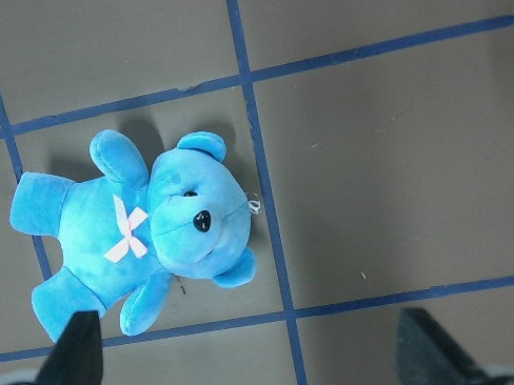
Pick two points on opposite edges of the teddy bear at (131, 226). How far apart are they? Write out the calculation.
Physical size ≈ 15.3 cm
Endpoints: (91, 142), (165, 299)
Size in the image = √((165 - 91)² + (299 - 142)²) = 174 px
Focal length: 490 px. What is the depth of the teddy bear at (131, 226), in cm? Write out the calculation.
Depth = focal length · physical size / size in the image = 490 · 15.3 / 174 = 43.1 cm
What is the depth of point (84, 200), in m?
0.427
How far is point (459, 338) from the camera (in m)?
0.461
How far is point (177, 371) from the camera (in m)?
0.496
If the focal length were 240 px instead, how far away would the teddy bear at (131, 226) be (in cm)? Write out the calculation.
Depth = focal length · physical size / size in the image = 240 · 15.3 / 174 = 21.1 cm
